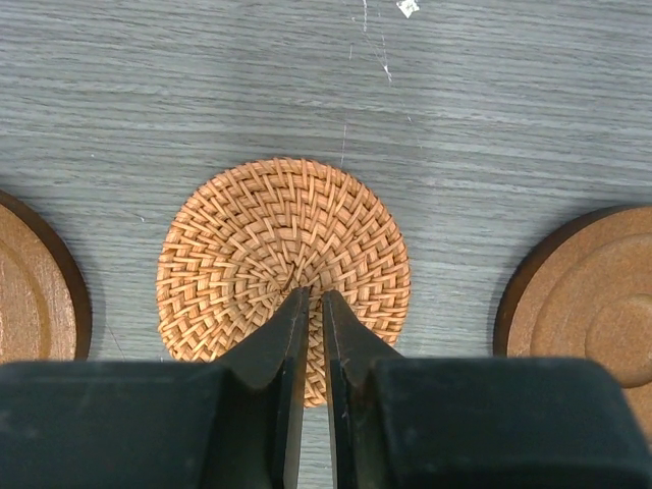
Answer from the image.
**Question:** Depth to the point at (465,78), please.
A: 3.5 inches
B: 1.2 inches
C: 2.0 inches
D: 6.0 inches
**Answer:** D: 6.0 inches

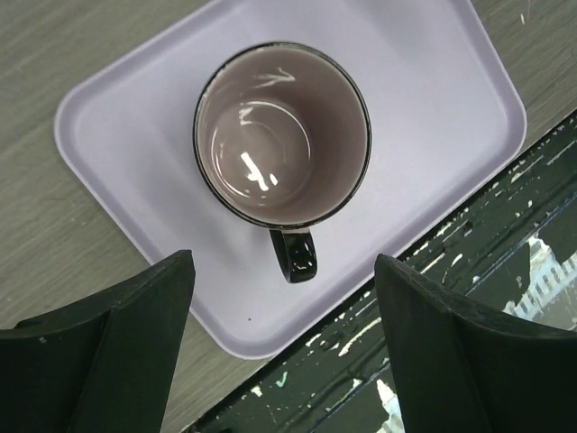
**Question:** Depth to the point at (530,206), please.
A: 19.7 inches
B: 49.3 inches
C: 12.4 inches
D: 31.1 inches
**Answer:** C: 12.4 inches

